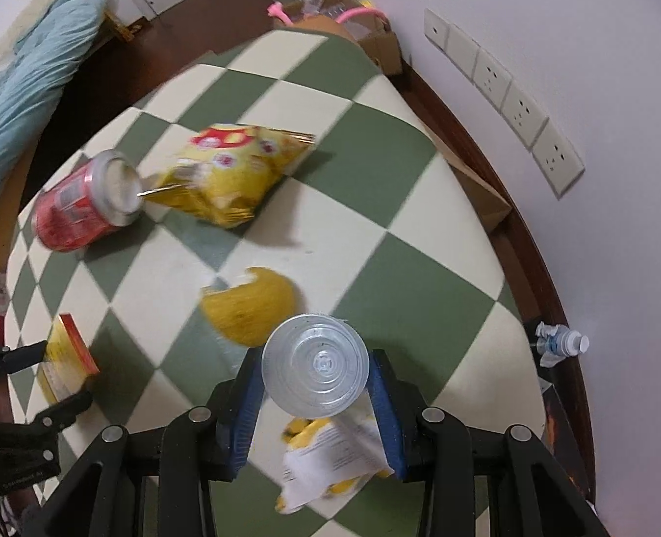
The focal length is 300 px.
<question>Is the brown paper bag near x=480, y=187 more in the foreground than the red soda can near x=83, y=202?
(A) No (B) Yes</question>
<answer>(A) No</answer>
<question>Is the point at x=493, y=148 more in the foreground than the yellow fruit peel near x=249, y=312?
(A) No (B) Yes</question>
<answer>(A) No</answer>
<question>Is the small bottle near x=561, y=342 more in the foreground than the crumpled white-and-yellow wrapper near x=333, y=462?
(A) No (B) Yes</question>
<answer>(A) No</answer>
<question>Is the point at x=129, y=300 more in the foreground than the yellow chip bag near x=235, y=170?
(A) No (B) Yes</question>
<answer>(A) No</answer>
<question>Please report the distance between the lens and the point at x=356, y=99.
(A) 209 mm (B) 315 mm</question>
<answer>(A) 209 mm</answer>
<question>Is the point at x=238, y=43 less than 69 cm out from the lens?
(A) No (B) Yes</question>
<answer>(A) No</answer>
